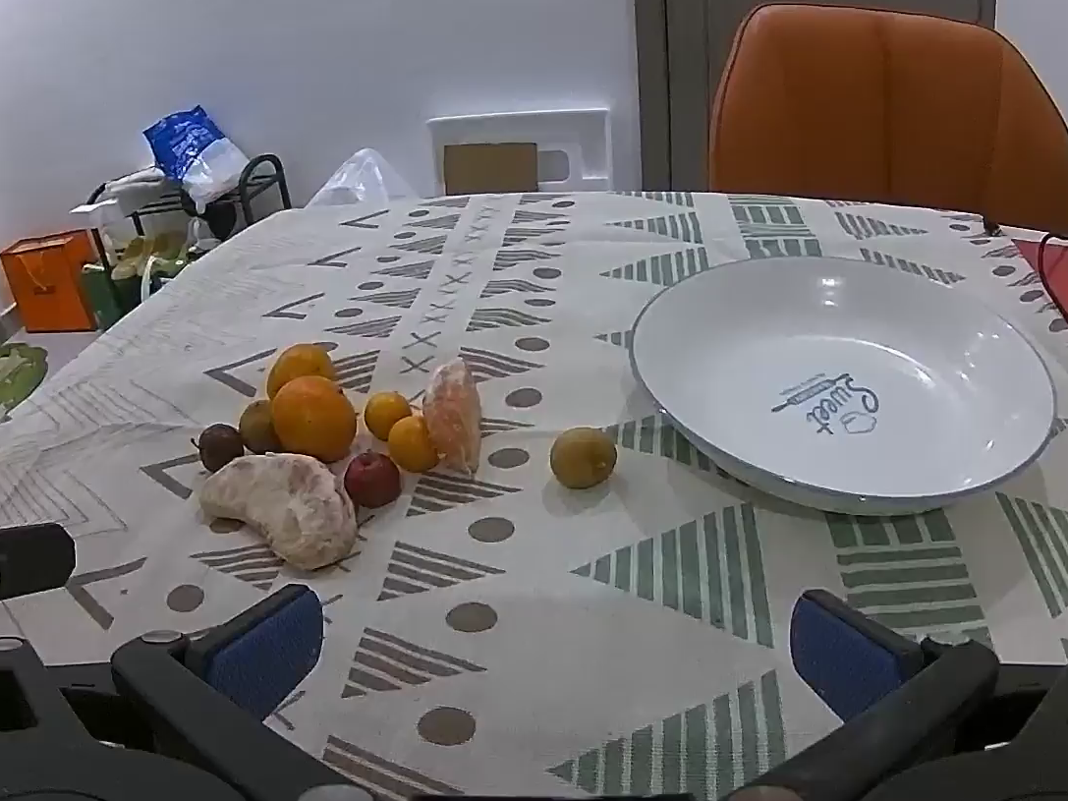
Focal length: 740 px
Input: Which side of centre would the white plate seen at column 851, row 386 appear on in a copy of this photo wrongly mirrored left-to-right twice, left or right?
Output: right
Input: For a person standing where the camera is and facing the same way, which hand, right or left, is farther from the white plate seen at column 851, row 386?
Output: left
